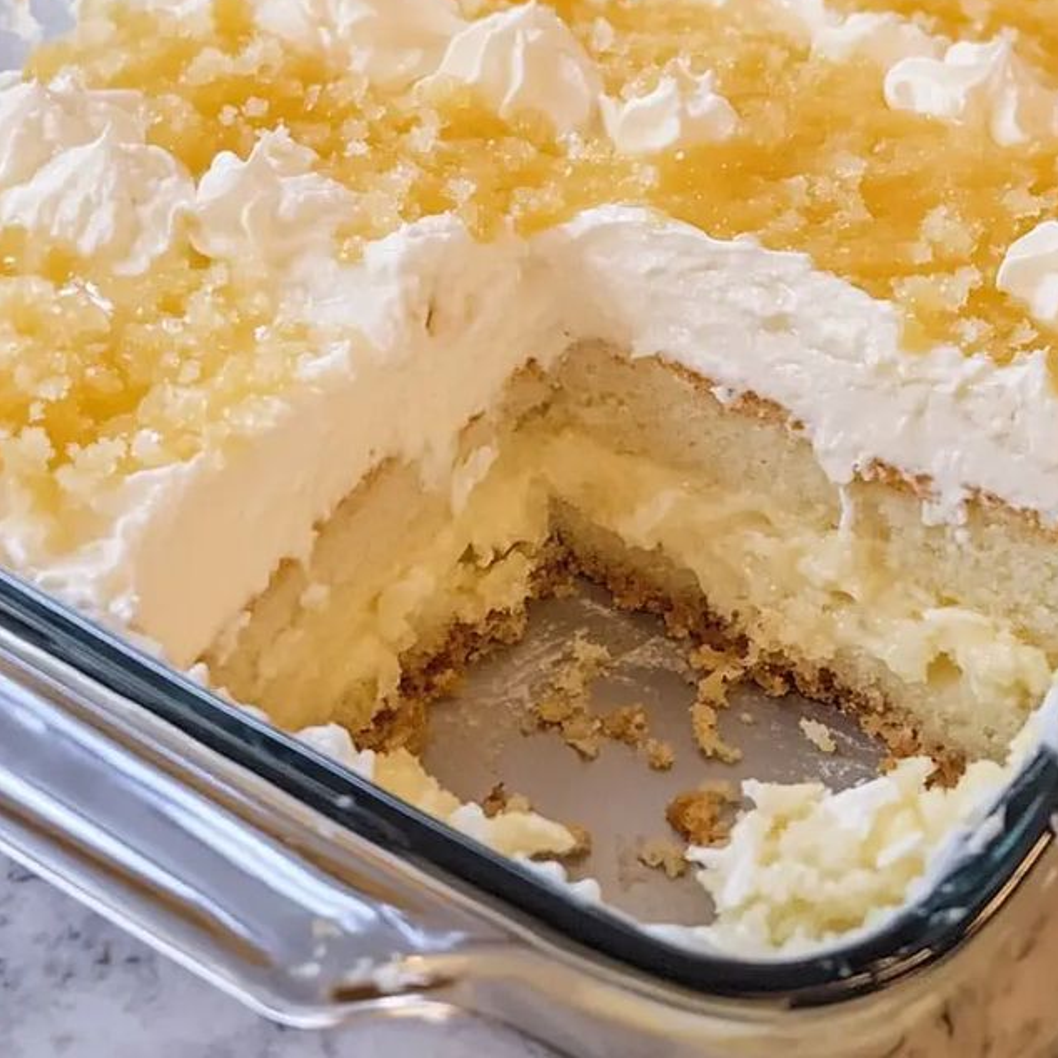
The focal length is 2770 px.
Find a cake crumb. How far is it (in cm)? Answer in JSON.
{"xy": [571, 698], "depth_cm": 36.8}
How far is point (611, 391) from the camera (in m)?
0.378
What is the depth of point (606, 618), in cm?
38.4
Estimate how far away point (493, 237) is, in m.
0.354
